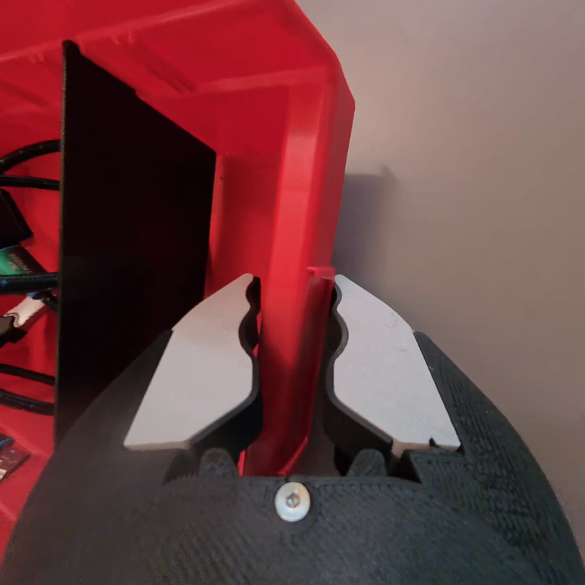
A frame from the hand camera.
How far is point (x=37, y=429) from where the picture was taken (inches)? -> 7.3 inches.
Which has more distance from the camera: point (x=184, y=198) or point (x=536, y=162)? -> point (x=184, y=198)
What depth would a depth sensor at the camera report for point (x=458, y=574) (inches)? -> The depth is 1.6 inches.
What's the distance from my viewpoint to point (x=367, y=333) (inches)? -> The depth is 3.6 inches.
